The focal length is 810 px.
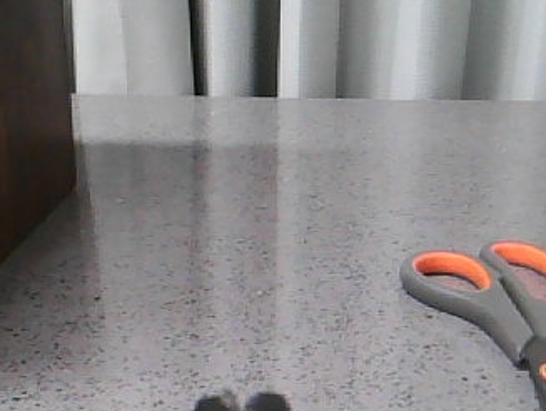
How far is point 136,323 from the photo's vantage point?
344mm

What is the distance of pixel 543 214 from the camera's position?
0.470 meters

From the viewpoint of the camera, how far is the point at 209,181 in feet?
1.715

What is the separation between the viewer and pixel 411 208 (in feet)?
1.576

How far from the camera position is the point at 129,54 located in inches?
28.76

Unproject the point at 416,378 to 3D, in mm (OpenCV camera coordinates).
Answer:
(54, 65, 308)

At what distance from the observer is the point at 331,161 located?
56.3 centimetres

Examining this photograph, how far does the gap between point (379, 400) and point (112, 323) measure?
120 mm

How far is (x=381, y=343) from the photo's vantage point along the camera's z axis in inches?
13.07

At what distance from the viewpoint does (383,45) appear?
0.743 m

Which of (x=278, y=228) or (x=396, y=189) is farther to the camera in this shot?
(x=396, y=189)

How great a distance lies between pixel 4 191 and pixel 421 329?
0.208 meters

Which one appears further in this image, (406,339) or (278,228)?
(278,228)

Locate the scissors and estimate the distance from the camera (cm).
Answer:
[523, 348], 31.5 cm

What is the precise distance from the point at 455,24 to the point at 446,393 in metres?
0.496

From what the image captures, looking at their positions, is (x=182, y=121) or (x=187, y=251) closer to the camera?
(x=187, y=251)

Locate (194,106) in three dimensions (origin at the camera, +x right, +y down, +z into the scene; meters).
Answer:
(-0.068, -0.086, 0.706)

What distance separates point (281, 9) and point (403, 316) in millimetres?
426
